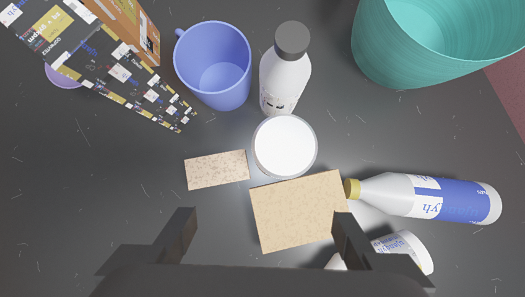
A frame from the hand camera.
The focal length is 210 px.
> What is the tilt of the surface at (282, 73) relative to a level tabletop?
66°
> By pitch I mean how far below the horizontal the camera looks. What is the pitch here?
83°
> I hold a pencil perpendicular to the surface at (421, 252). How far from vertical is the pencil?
19°
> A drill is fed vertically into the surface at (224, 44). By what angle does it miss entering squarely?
86°
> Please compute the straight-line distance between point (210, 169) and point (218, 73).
6 in
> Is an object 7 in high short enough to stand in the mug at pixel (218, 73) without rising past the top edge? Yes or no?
no
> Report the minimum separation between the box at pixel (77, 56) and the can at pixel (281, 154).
4 in
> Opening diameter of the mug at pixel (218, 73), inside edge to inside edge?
4 in
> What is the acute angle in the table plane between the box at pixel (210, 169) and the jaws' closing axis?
12°
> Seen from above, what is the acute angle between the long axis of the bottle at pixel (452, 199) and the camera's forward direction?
88°
